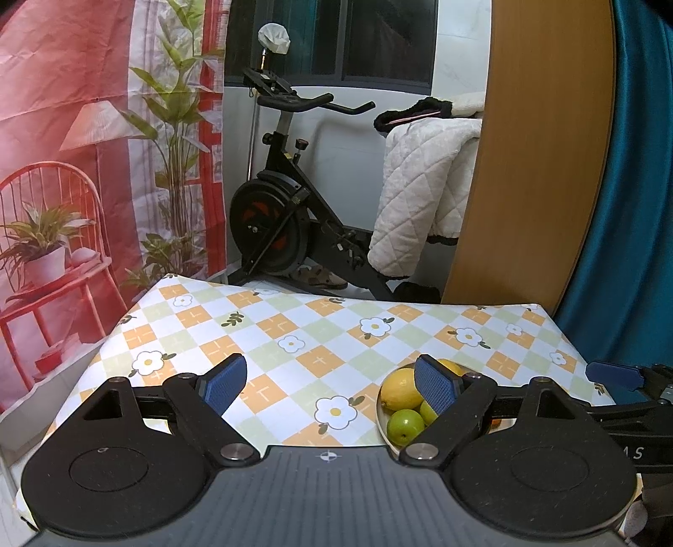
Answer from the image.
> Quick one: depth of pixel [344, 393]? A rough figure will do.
0.42 m
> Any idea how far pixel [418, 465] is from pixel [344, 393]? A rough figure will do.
0.39 m
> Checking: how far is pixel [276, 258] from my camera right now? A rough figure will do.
1.47 m
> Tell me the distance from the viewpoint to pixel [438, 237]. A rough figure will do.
0.94 m
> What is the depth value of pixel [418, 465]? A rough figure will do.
0.06 m
